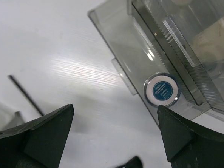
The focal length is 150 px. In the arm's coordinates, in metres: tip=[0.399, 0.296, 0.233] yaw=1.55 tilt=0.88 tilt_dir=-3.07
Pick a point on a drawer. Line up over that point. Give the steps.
Drawer: at (120, 49)
Spot straight below the gripper: (128, 98)
Offset right in the picture ≈ -0.015 m
Offset up in the picture ≈ 0.114 m
Picture right, in the arm's axes = (cos(yaw), sin(yaw)) = (cos(1.55), sin(1.55)) = (0.021, 1.000)
Picture up, in the arm's axes = (-sin(yaw), cos(yaw)) = (-1.000, 0.021)
Move = offset right × picture right + offset up × picture up = -0.015 × (0.021, 1.000) + 0.114 × (-1.000, 0.021) = (-0.114, -0.013) m
Goal = tip + move = (0.399, 0.296) + (-0.114, -0.013) = (0.285, 0.283) m
Distance to move = √((-0.114)² + (-0.013)²) = 0.115 m
Lined up before the move (within 0.02 m)? 0.115 ≥ 0.02, so no
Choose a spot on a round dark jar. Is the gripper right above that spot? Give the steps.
Round dark jar: at (161, 89)
Spot straight below the gripper: (128, 98)
Offset right in the picture ≈ 0.065 m
Offset up in the picture ≈ 0.019 m
Picture right, in the arm's axes = (cos(yaw), sin(yaw)) = (cos(1.55), sin(1.55)) = (0.021, 1.000)
Picture up, in the arm's axes = (-sin(yaw), cos(yaw)) = (-1.000, 0.021)
Move = offset right × picture right + offset up × picture up = 0.065 × (0.021, 1.000) + 0.019 × (-1.000, 0.021) = (-0.018, 0.065) m
Goal = tip + move = (0.399, 0.296) + (-0.018, 0.065) = (0.381, 0.361) m
Distance to move = √((-0.018)² + 0.065²) = 0.067 m
Lined up (within 0.02 m)? 0.067 ≥ 0.02, so no
